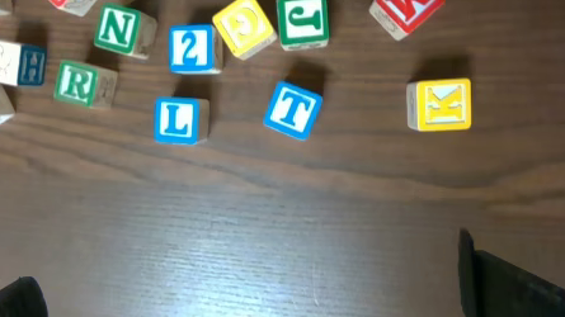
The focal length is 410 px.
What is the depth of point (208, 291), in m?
0.322
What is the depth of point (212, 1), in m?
0.296
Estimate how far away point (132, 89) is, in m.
0.315
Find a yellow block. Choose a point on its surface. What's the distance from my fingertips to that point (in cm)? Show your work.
Where the fingertips would meet: pixel (237, 298), depth ≈ 9.5 cm
Yellow block: pixel (240, 20), depth ≈ 26.4 cm
Forward = object depth - fingertip depth = 26.4 - 9.5 = 16.9 cm
Right of the fingertips ≈ 0.2 cm
Down from the fingertips ≈ -11.6 cm
Distance = √(forward² + right² + down²) = √(16.9² + 0.2² + (-11.6)²) = 20.5 cm
